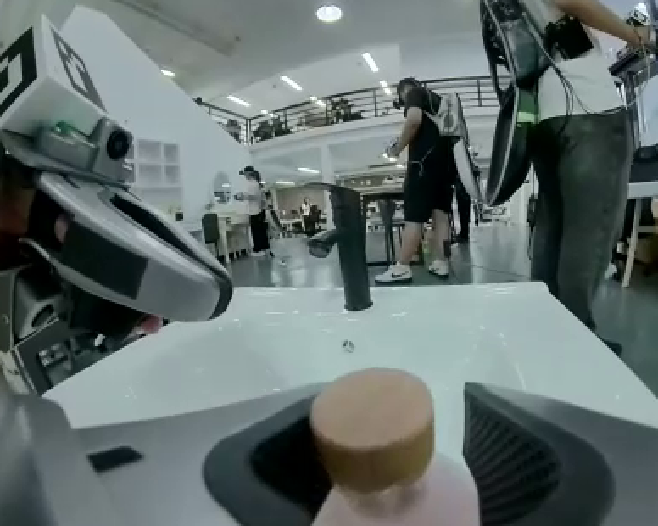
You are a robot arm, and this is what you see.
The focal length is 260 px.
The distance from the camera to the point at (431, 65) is 17.3 ft.
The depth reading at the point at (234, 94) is 26.5 ft.
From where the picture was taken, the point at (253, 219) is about 15.2 ft away.
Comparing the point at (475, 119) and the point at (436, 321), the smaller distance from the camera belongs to the point at (436, 321).
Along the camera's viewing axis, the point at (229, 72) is 23.4 ft out.
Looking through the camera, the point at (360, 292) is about 1.3 ft away.
